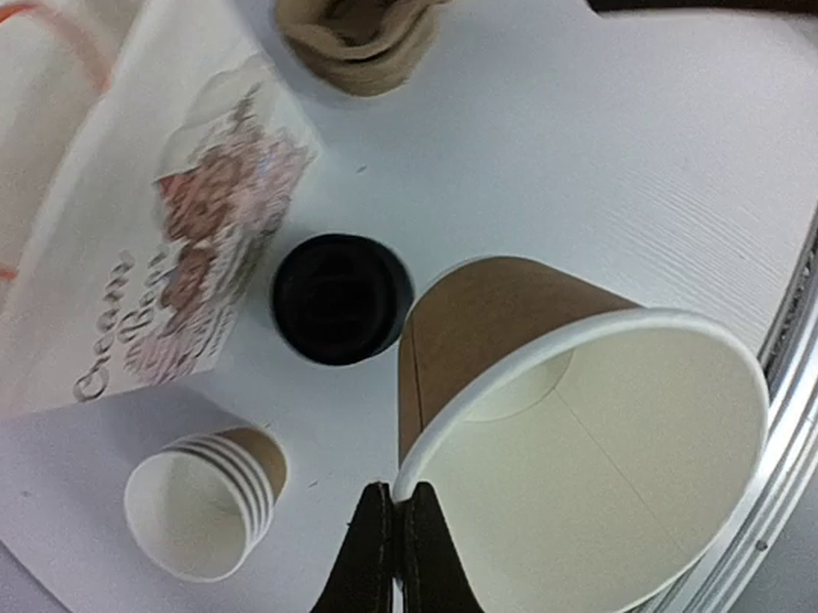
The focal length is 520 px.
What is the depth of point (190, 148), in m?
0.233
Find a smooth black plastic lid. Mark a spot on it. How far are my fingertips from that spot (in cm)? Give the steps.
Where the fingertips would meet: at (399, 506), depth ≈ 9.3 cm
Smooth black plastic lid: at (342, 286), depth ≈ 34.2 cm
Forward = object depth - fingertip depth = 34.2 - 9.3 = 24.9 cm
Right of the fingertips ≈ -3.8 cm
Down from the fingertips ≈ -2.1 cm
Distance = sqrt(forward^2 + right^2 + down^2) = sqrt(24.9^2 + (-3.8)^2 + (-2.1)^2) = 25.3 cm
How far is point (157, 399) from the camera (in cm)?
40.6
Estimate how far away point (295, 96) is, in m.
0.439
